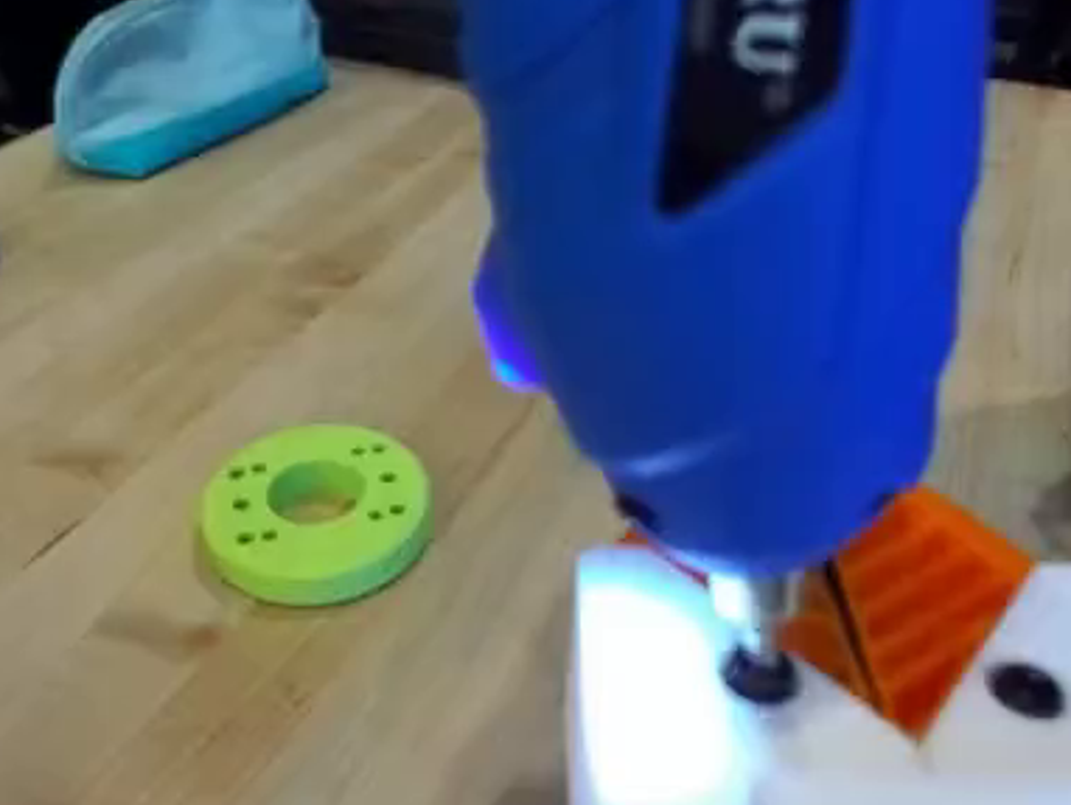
Question: How wide do my fingers need to spread to hold the green disc at (x=315, y=503)? [inches]
Answer: Approximately 3 inches.

Question: From where the camera stands, is the blue pouch at (x=194, y=60) or the green disc at (x=315, y=503) closer?
Answer: The green disc.

